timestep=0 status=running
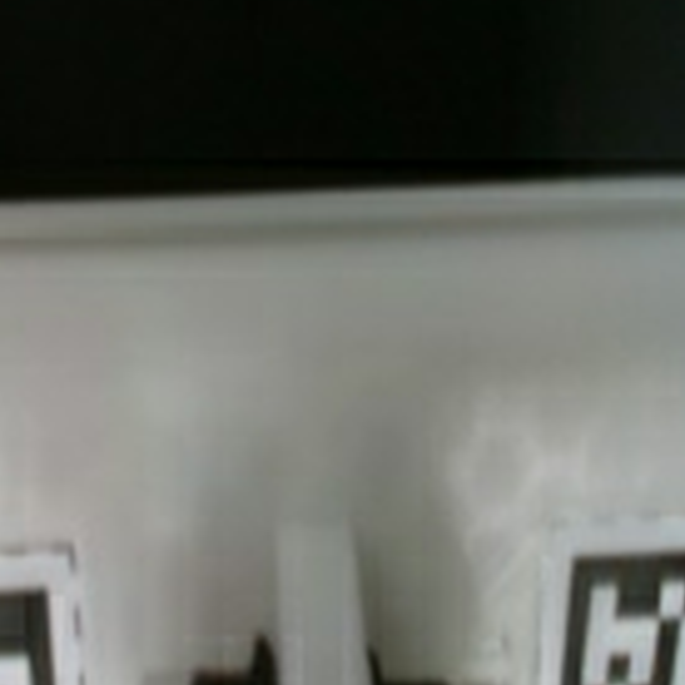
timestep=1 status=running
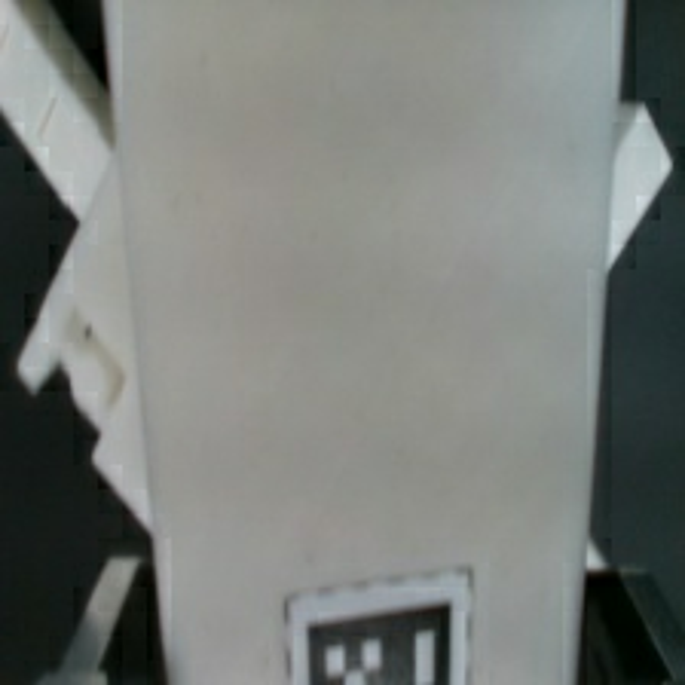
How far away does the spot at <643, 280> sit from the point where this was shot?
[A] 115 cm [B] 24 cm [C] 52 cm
[B]
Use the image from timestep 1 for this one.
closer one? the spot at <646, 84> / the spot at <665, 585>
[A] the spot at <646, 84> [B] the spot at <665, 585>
[A]
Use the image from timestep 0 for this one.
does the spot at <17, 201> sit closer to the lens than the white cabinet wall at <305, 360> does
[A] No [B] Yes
[A]
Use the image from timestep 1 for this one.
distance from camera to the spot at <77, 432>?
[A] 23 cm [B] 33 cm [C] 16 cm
[A]
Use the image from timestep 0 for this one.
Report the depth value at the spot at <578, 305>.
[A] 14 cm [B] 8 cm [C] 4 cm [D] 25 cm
[B]
